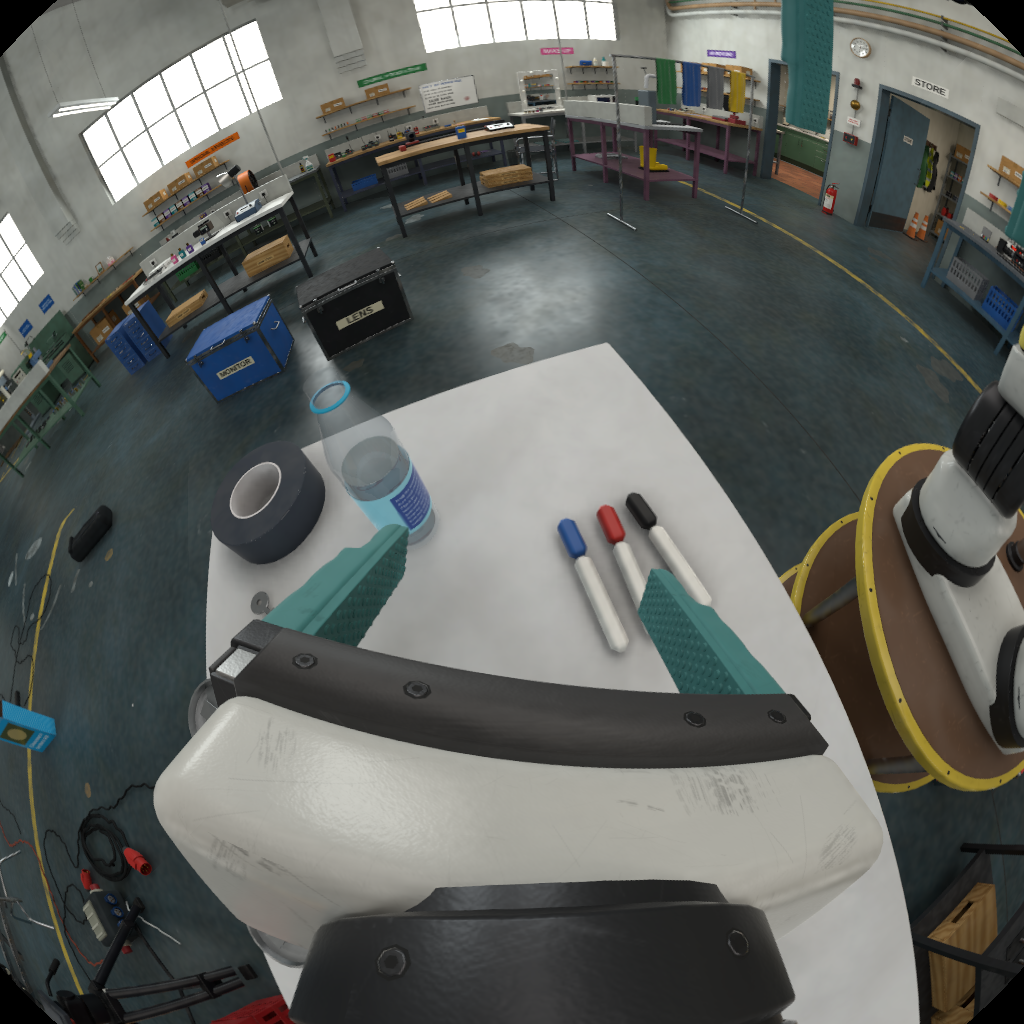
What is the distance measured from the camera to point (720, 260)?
8.165 ft

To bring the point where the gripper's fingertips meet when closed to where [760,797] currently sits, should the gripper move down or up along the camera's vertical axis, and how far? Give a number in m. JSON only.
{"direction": "down", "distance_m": 0.016}

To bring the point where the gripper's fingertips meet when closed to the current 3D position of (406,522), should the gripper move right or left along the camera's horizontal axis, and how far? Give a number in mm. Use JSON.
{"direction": "left", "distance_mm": 102}

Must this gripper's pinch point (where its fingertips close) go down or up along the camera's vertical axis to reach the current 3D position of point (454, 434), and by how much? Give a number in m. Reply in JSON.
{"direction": "up", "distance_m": 0.120}

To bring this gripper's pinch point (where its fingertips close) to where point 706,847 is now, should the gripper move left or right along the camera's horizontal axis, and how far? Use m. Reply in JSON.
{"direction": "right", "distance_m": 0.018}

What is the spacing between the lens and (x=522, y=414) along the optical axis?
1.593 ft

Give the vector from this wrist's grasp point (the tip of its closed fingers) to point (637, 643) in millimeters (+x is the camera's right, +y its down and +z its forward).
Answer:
(100, 85, 146)

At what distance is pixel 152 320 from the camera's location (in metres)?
3.22

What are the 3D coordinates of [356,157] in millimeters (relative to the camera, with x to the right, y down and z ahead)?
(-2279, -5196, 4167)

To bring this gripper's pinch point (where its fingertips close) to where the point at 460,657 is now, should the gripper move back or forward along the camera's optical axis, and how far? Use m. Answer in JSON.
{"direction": "forward", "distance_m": 0.162}

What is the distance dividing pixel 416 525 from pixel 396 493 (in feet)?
0.17

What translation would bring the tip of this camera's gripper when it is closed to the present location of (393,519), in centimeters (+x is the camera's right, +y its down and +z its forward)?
(-11.2, -2.1, 17.0)

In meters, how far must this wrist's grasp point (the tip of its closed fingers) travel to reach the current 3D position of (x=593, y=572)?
0.18

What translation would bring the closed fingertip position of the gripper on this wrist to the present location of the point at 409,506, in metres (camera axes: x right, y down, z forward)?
(-0.097, -0.032, 0.171)

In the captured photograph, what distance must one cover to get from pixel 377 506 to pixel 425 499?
2.13 inches

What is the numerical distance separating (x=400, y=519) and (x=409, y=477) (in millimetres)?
42

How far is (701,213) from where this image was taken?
3099 mm

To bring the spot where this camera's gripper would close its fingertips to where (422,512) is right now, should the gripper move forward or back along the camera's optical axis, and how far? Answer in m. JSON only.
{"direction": "forward", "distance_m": 0.191}

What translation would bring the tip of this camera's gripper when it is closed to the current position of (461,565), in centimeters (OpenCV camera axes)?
(-5.6, 2.4, 20.9)

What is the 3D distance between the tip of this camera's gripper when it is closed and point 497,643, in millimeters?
187
